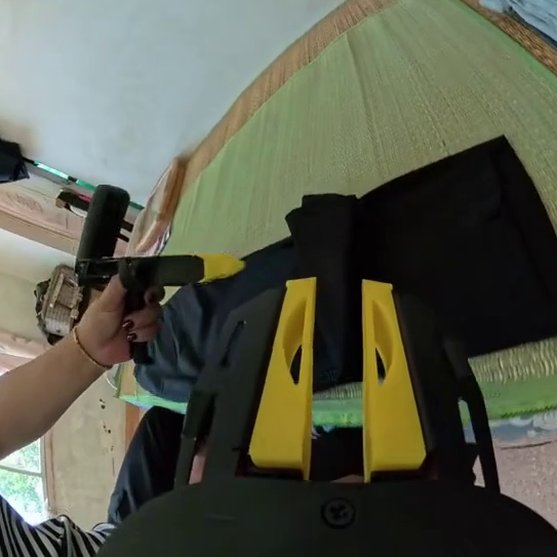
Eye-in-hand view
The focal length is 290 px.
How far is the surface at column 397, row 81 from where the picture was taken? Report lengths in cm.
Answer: Roughly 30.2 centimetres
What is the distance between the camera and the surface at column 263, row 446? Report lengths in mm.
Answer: Roughly 62 millimetres
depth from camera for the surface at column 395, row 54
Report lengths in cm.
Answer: Roughly 32.5 centimetres
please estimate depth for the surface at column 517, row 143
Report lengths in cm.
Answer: Roughly 16.1 centimetres
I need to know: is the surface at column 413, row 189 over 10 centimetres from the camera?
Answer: Yes
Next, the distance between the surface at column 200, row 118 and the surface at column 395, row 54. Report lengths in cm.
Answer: Roughly 81.2 centimetres
